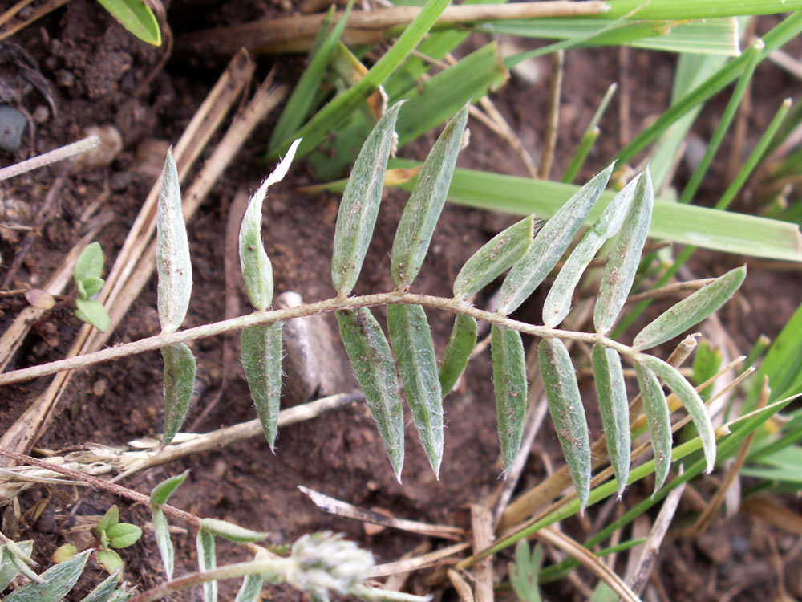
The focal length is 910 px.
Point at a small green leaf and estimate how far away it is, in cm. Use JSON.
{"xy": [362, 204], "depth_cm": 9.7}
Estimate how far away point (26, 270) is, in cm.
11.0
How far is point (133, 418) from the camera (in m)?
0.11
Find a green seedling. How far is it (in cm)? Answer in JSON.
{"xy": [90, 287], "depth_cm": 10.3}
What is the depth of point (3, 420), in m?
0.10
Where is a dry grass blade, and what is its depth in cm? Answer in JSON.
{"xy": [378, 517], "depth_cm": 11.8}
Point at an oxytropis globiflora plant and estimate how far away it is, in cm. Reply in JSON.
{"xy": [470, 279], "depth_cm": 9.8}
